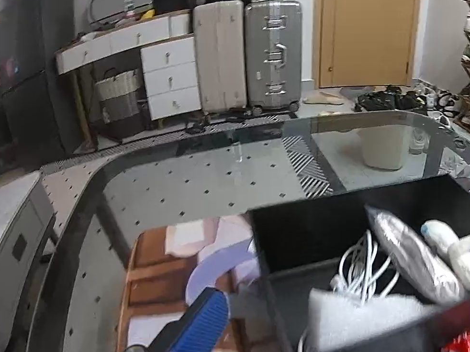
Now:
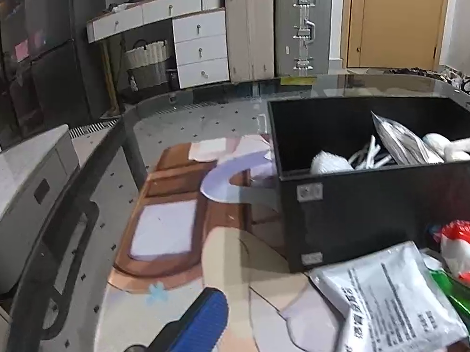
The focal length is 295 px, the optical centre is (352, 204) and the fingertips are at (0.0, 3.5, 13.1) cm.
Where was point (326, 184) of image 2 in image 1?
out of view
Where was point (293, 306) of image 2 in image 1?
out of view
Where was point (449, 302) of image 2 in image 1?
out of view
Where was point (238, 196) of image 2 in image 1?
[228, 308]
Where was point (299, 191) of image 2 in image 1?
out of view
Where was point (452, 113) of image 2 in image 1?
[449, 190]
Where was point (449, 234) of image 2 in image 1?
[456, 349]
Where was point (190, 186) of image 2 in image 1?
[174, 292]
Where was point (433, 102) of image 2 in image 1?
[428, 182]
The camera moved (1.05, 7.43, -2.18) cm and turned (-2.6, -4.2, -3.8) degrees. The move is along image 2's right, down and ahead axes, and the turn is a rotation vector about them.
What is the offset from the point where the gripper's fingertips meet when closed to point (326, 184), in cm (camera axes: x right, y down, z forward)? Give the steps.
Same point in image 1: out of view, so can't triangulate
Depth: about 14.9 cm
Right of the camera = (x - centre x) * depth / focal length = (326 - 352) * 14.9 / 295 = -1.3 cm
Down from the camera = (y - centre y) * depth / focal length = (184 - 204) * 14.9 / 295 = -1.0 cm
Offset = (right, down, depth) - fingertips = (-1.3, -1.0, 14.9) - (0.0, 3.5, 13.1) = (-1.3, -4.5, 1.8) cm
If I closed now, would that point be between the fingertips? no
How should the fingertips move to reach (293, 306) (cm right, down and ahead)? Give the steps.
Same point in image 1: out of view, so can't triangulate
Depth: about 16.7 cm
Right of the camera: about -3.5 cm
Down from the camera: about 6.1 cm
Offset = (right, down, depth) - fingertips = (-3.5, 6.1, 16.7) - (0.0, 3.5, 13.1) = (-3.5, 2.6, 3.6) cm
If I closed now, would that point be between the fingertips? no
